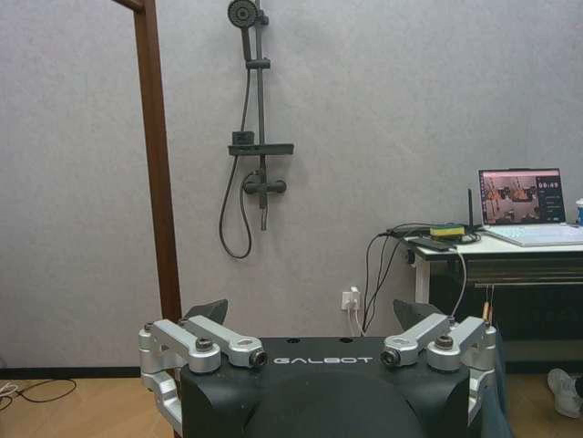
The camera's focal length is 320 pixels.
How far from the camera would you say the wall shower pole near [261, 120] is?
around 127 cm
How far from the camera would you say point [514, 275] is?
around 100 cm
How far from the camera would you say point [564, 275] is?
around 100 cm
